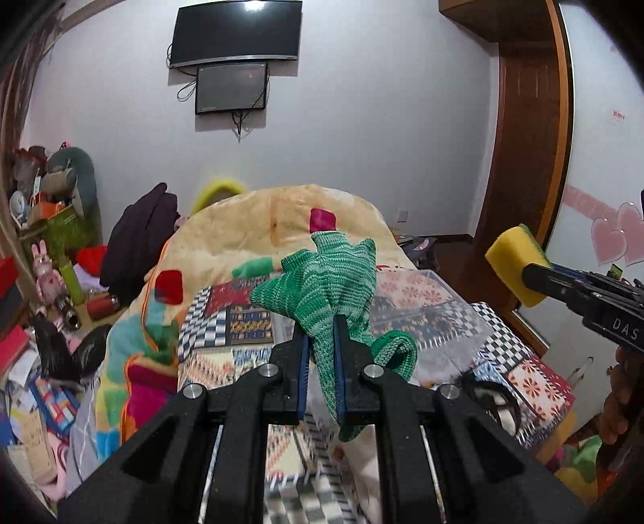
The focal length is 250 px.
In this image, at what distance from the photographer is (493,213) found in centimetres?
180.3

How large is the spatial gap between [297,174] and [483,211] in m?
1.718

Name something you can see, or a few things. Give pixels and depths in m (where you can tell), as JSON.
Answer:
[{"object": "bed", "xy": [535, 375]}, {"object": "green knit glove", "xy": [326, 282], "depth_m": 0.122}]

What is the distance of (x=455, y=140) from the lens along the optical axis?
5.264ft

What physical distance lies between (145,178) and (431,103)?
1989 mm

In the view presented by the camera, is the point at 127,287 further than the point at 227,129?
No

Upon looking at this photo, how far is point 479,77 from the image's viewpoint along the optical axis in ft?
4.412

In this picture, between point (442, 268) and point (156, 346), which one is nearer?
point (156, 346)

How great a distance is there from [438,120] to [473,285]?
1.247 metres

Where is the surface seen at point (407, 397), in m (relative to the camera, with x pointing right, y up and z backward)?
(0.025, -0.040, -0.061)

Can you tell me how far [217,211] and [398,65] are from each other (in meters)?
1.508

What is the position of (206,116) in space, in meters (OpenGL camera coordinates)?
(-0.656, 0.813, -1.115)

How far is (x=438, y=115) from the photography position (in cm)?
146.9

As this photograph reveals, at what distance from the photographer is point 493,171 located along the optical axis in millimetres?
1705

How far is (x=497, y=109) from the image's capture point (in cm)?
145.2

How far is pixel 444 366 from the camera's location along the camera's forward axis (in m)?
0.249

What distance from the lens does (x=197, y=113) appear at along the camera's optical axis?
3.414 ft

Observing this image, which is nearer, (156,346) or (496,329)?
(496,329)
